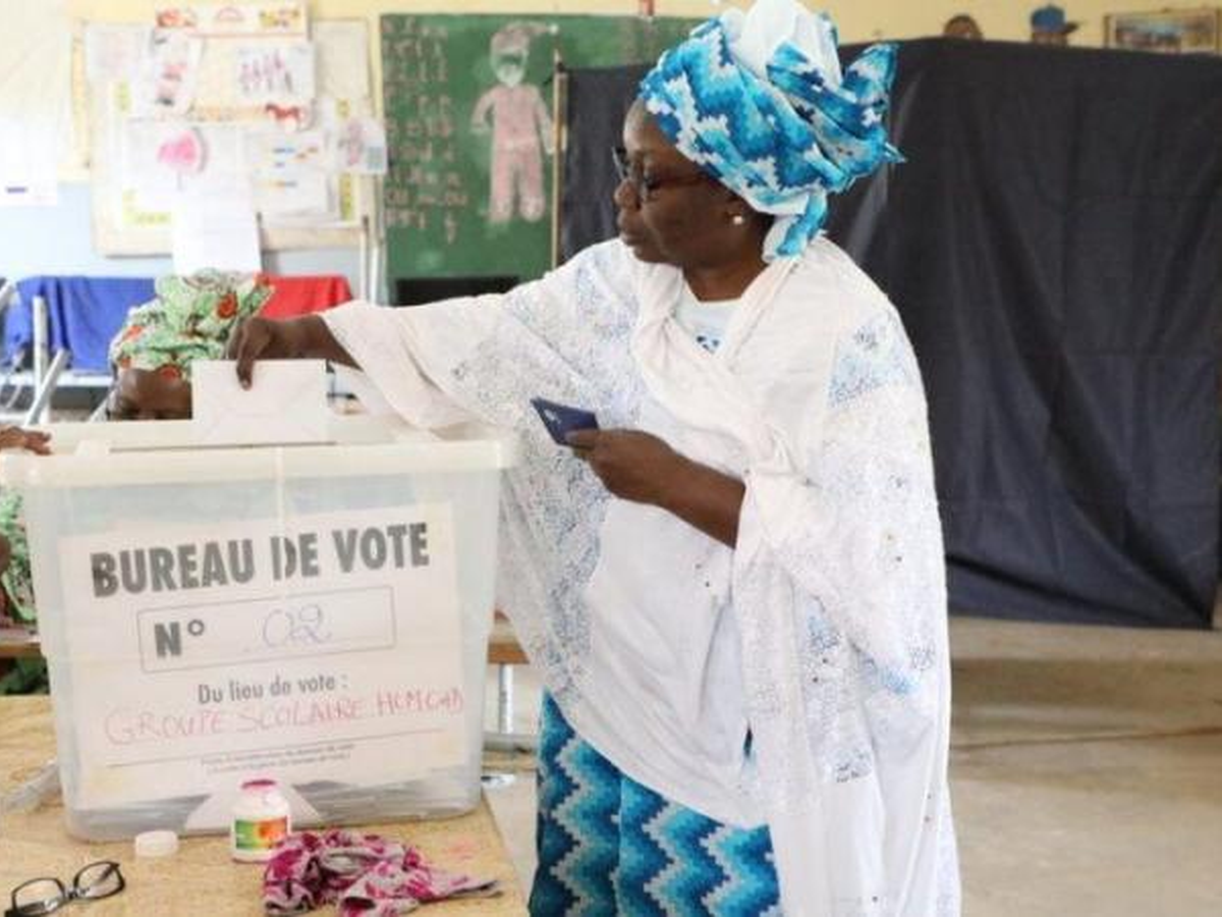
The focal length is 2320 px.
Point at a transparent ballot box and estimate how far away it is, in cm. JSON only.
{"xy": [263, 620], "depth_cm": 237.6}
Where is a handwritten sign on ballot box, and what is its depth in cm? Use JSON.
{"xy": [263, 655], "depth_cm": 238.2}
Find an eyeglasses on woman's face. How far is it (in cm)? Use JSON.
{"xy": [650, 176], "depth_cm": 266.7}
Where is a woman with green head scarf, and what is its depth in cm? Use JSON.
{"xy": [131, 398], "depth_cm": 360.0}
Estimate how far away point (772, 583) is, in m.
2.579
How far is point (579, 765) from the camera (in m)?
2.888
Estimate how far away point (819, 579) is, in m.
2.551
